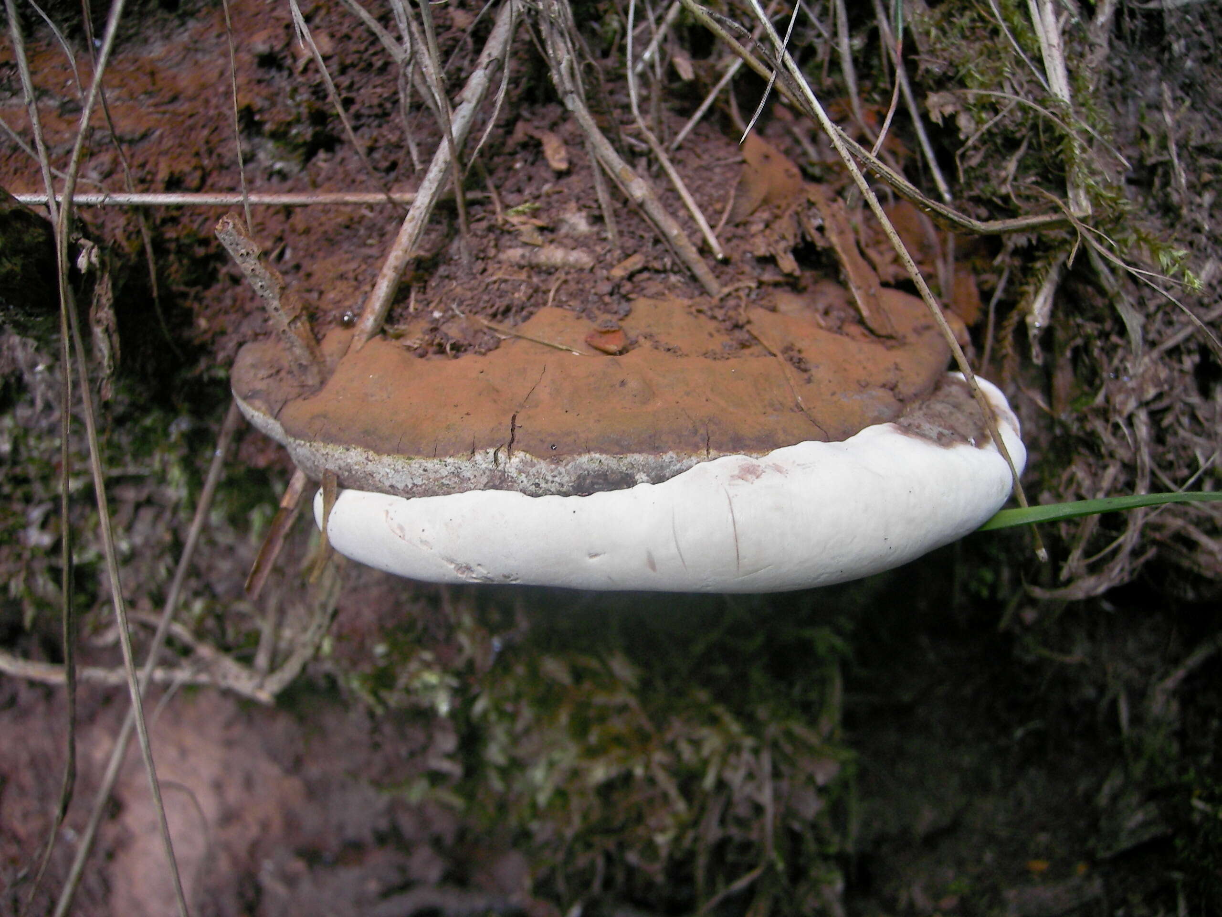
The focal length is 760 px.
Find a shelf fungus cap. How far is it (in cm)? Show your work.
Position in the image: (661, 481)
Edge pixels: (258, 426), (1022, 450)
Span in pixels = sqrt((1022 - 258)**2 + (450 - 426)**2) = 764 px
Real span ~ 14.4 cm
Distance = focal length * real span / span in pixels = 760 * 14.4 / 764 = 14.3 cm
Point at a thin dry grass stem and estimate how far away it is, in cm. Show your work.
Position in the image: (223, 198)
Edge pixels: (17, 198), (413, 198)
Span in pixels = 413 - 17 = 396 px
Real span ~ 9.2 cm
Distance = focal length * real span / span in pixels = 760 * 9.2 / 396 = 17.7 cm
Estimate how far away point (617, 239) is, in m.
0.181
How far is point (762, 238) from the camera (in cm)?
18.4
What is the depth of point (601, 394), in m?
0.147
